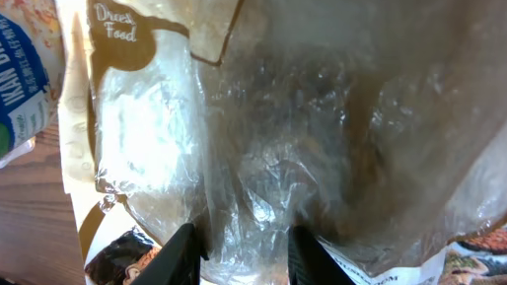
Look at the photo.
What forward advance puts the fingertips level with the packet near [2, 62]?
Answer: 0.9 centimeters
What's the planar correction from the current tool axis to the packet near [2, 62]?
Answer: left: 6.5 centimeters, then up: 5.1 centimeters
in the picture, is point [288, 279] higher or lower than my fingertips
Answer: lower
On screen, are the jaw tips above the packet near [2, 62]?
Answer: no
